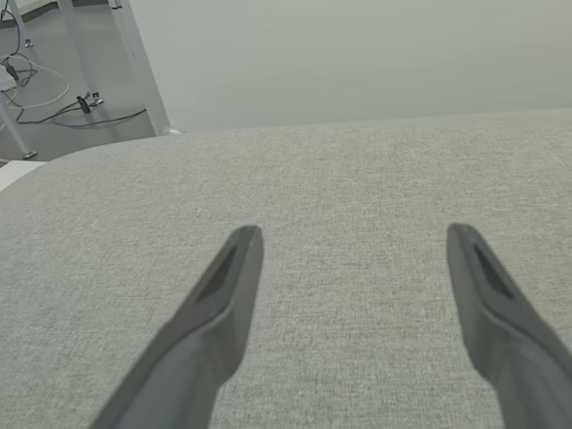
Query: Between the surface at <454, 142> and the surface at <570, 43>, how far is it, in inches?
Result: approx 13.0 inches
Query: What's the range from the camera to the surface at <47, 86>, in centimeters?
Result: The camera is 185.7 centimeters from the surface at <47, 86>.
